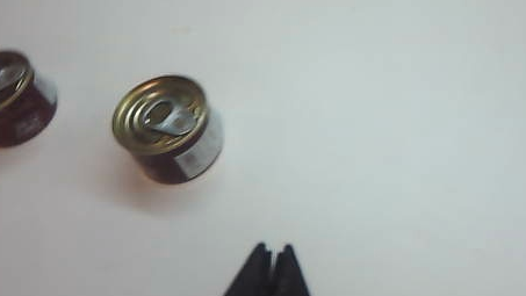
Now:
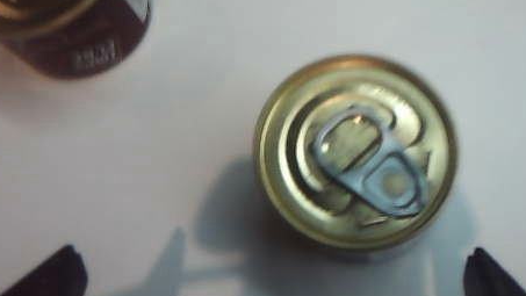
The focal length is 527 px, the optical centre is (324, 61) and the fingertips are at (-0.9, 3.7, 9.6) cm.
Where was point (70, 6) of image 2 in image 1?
[9, 96]
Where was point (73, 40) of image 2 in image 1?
[14, 114]
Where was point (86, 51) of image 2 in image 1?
[22, 122]
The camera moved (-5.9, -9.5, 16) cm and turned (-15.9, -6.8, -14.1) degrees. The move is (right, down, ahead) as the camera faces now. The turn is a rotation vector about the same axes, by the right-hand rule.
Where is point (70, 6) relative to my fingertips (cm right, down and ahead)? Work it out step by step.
In image 1: (9, 96)
Lens distortion: small
Corrected for the turn = (9, 96) rotated by (15.9, 6.8, 14.1) degrees = (97, -118)
Shift in y = -118 - 6 = -124 px
Pixels from centre = -118 - 61 = -179 px
Depth = (focal length × move down - pixels from centre × move ahead) / shift = (527 × (-9.5) - (-179) × 16) / (-124) = (-5006.5 - (-2864)) / (-124) = -2142.5 / (-124) = 17.3 cm
Right of the camera = (x - centre x) × depth / focal length = (70 - 324) × 17.3 / 527 = -8.3 cm
Down from the camera = (y - centre y) × depth / focal length = (6 - 61) × 17.3 / 527 = -1.8 cm
Offset = (right, down, depth) - fingertips = (-8.3, -1.8, 17.3) - (-0.9, 3.7, 9.6) = (-7.4, -5.5, 7.7) cm
Between the fingers? no
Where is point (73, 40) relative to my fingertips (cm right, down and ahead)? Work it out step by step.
In image 1: (14, 114)
Lens distortion: small
Corrected for the turn = (14, 114) rotated by (15.9, 6.8, 14.1) degrees = (99, -99)
Shift in y = -99 - 40 = -139 px
Pixels from centre = -99 - 61 = -160 px
Depth = (focal length × move down - pixels from centre × move ahead) / shift = (527 × (-9.5) - (-160) × 16) / (-139) = (-5006.5 - (-2560)) / (-139) = -2446.5 / (-139) = 17.6 cm
Right of the camera = (x - centre x) × depth / focal length = (73 - 324) × 17.6 / 527 = -8.4 cm
Down from the camera = (y - centre y) × depth / focal length = (40 - 61) × 17.6 / 527 = -0.7 cm
Offset = (right, down, depth) - fingertips = (-8.4, -0.7, 17.6) - (-0.9, 3.7, 9.6) = (-7.5, -4.4, 8.0) cm
Between the fingers? no
